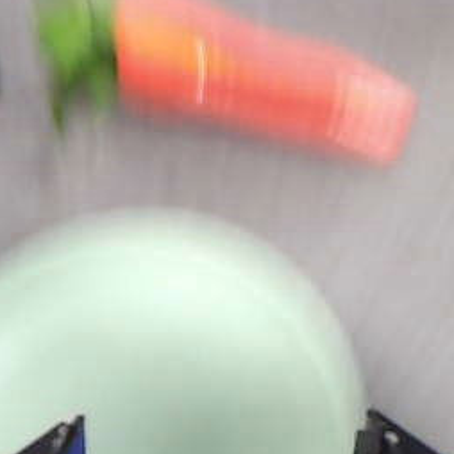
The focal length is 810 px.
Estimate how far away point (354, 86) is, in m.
0.35
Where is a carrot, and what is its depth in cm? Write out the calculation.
Pixel: (152, 47)
Edges: (41, 47), (407, 88)
Size in pixels = √((407 - 41)² + (88 - 47)²) = 368 px
Real size ≈ 17.2 cm
Distance = focal length × real size / size in pixels = 810 × 17.2 / 368 = 37.9 cm
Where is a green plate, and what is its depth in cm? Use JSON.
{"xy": [165, 327], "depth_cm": 34.2}
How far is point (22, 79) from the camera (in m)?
0.43
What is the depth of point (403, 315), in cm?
31.7
